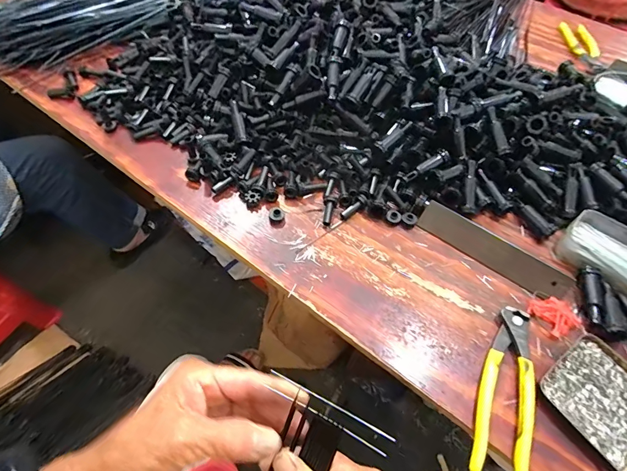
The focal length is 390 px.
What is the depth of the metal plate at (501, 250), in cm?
44.9
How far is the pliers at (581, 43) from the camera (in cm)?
74.2
